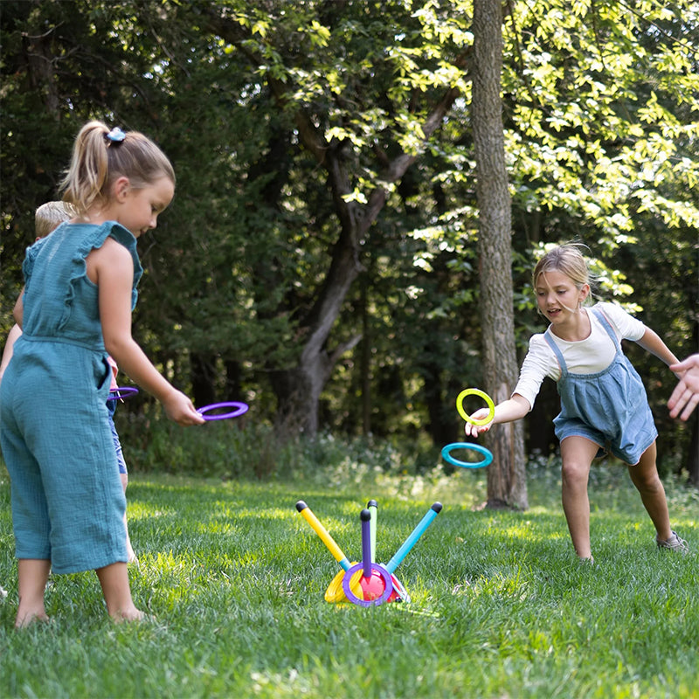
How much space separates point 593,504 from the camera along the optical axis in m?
12.5

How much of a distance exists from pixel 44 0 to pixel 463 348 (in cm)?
1123

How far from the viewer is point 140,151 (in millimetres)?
2873

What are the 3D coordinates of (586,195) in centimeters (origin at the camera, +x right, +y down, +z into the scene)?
(286, -186, 982)

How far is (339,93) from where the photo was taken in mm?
10430

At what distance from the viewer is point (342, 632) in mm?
2598

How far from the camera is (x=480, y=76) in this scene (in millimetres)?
8180

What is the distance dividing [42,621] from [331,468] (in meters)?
11.2

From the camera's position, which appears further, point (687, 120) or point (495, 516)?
point (687, 120)

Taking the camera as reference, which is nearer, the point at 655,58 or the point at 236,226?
the point at 655,58

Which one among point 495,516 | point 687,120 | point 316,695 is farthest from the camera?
point 687,120

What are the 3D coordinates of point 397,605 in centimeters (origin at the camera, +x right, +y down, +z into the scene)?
(17, 92, 294)

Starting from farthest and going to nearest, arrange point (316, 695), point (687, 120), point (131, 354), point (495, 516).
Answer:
point (687, 120), point (495, 516), point (131, 354), point (316, 695)

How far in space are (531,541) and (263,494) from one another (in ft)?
14.2

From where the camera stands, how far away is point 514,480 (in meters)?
8.42

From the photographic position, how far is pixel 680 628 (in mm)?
2832

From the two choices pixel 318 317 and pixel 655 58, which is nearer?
pixel 655 58

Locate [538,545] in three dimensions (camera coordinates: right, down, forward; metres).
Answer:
(1.13, 1.18, 4.89)

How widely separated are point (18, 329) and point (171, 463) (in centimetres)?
912

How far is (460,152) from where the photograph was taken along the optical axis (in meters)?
11.0

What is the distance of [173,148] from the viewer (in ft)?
37.4

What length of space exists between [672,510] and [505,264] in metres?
5.56

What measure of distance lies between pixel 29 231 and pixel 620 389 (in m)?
8.54
